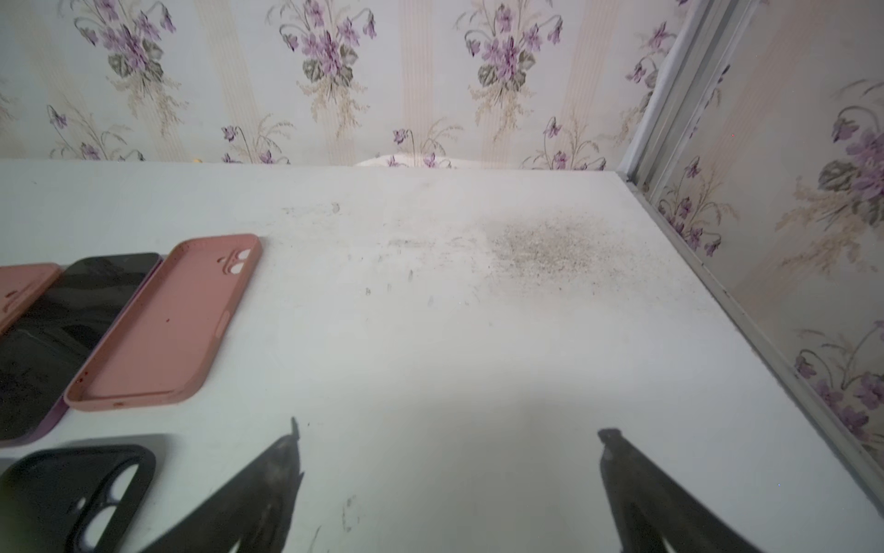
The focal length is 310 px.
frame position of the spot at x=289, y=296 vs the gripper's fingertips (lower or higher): higher
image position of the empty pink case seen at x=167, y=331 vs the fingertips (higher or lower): higher
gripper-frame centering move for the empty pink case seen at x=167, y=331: 20.8 centimeters left, then 5.0 centimeters down
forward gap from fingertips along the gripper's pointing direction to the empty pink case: 12.4 centimeters
